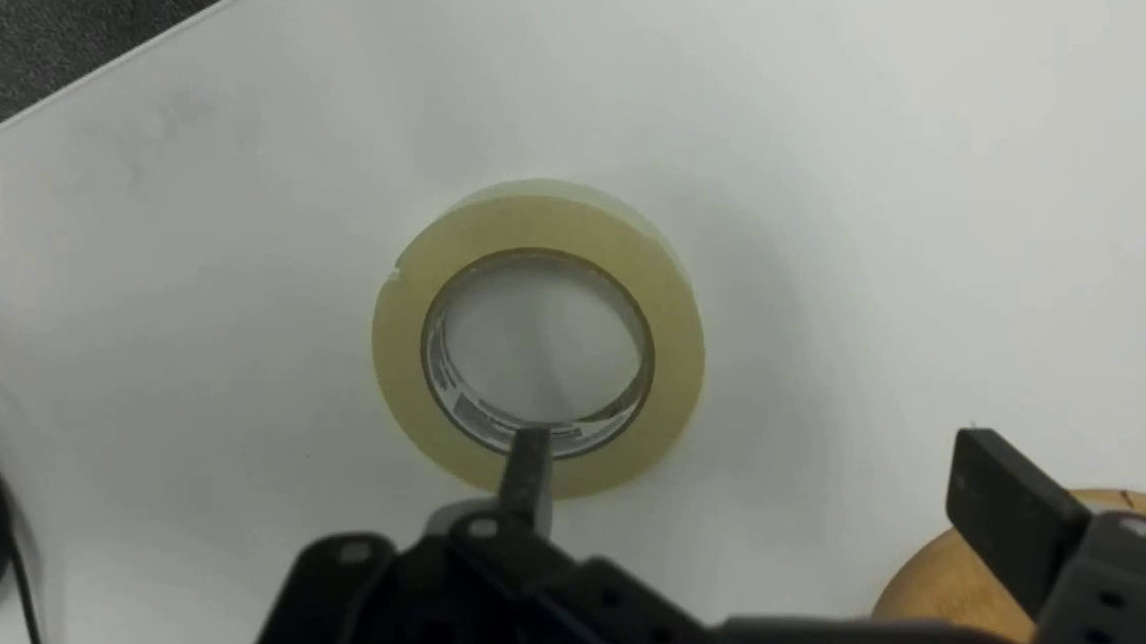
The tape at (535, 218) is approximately 11.8 centimeters in width.
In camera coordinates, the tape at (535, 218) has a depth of 24.0 centimeters.
